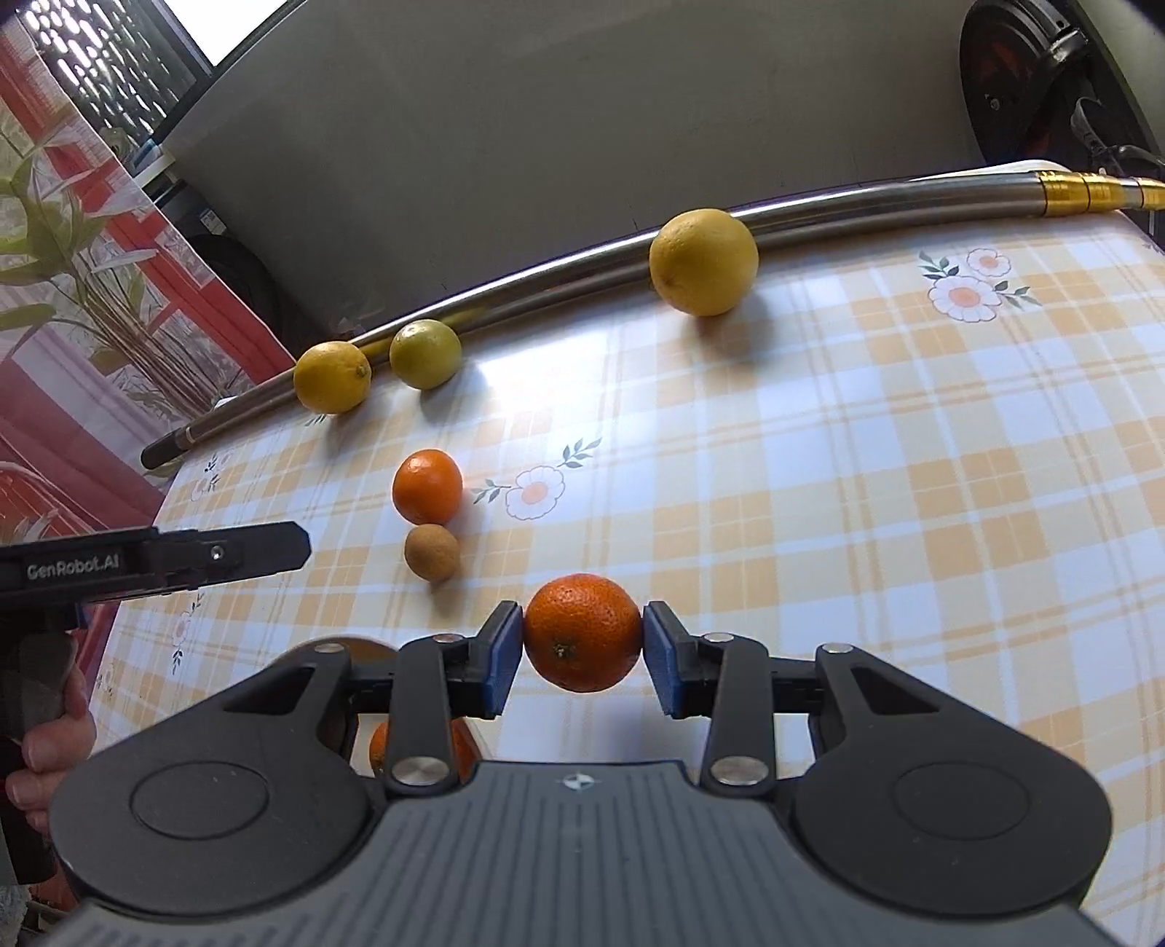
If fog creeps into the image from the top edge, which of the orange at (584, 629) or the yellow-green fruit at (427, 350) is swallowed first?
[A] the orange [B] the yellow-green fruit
B
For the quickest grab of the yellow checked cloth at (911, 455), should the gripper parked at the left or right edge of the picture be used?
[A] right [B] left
A
